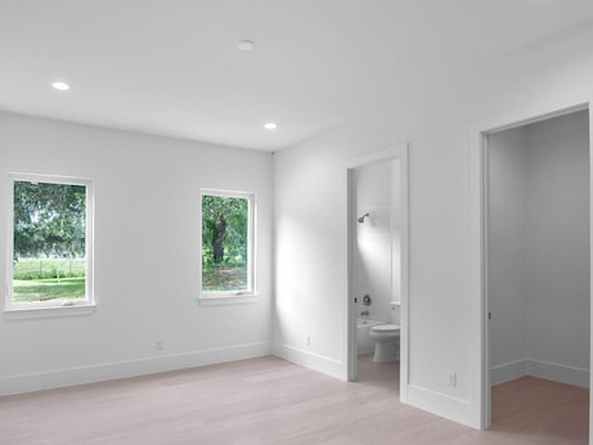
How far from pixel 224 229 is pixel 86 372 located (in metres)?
2.31

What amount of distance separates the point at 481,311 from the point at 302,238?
8.16ft

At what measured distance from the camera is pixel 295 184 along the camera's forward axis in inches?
221

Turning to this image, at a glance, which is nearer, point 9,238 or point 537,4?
point 537,4

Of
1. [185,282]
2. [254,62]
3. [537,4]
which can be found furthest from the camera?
[185,282]

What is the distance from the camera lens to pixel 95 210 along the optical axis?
4.66 m

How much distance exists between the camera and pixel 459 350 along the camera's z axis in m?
3.54

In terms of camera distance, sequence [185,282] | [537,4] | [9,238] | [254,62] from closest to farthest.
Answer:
[537,4] → [254,62] → [9,238] → [185,282]

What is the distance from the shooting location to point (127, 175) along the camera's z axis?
492cm

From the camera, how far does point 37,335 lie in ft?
14.0

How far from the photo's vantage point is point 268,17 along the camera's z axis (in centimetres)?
274

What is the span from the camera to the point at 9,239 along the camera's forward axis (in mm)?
4232

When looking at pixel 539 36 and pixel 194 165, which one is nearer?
pixel 539 36

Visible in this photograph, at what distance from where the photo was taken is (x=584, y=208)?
15.0 feet

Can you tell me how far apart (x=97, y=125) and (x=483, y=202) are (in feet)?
12.7

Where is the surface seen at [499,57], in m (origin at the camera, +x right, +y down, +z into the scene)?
(1.47, -1.19, 3.39)

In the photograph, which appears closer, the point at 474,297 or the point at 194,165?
the point at 474,297

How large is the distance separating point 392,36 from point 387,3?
411 mm

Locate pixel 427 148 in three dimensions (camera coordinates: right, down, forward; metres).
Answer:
(1.11, -0.62, 3.89)

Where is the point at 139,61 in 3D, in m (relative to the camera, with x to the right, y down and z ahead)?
(-1.15, -1.18, 3.27)

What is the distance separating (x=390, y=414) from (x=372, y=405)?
25 centimetres

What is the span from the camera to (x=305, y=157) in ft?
17.9

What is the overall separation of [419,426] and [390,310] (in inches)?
104
